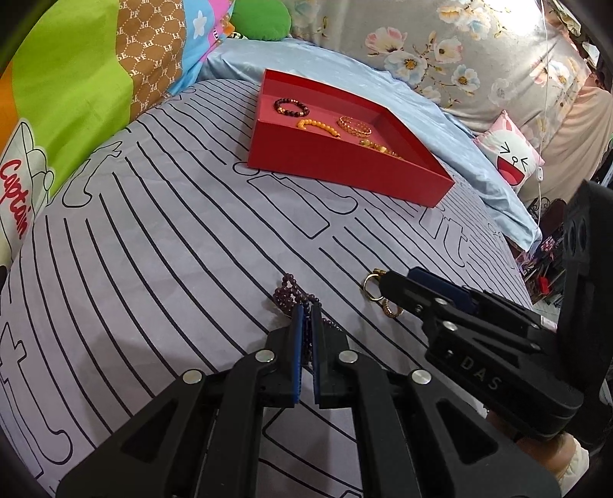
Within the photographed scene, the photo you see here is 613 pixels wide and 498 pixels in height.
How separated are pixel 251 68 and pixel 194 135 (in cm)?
27.8

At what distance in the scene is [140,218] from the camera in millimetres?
136

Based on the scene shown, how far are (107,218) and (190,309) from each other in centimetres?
9.7

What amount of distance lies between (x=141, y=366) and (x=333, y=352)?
0.326 feet

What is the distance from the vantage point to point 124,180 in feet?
0.48

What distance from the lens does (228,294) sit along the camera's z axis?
0.13m

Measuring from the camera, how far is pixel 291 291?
145mm

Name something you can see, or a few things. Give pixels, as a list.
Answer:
- dark purple bead string (287, 295)
- white cat-face cushion (510, 157)

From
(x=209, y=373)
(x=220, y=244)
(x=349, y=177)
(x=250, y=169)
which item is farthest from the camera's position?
(x=349, y=177)

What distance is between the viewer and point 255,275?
14.7 cm

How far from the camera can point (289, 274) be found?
0.503 feet

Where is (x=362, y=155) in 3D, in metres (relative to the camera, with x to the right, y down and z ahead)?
(0.052, -0.087, 0.202)

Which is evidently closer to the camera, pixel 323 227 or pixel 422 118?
pixel 323 227

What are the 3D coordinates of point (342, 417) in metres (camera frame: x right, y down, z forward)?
(0.021, 0.097, 0.109)

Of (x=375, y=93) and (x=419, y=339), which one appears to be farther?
(x=375, y=93)

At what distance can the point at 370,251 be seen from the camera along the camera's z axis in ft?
0.64

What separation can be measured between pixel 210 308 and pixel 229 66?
0.46m

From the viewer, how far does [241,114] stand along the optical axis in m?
0.27
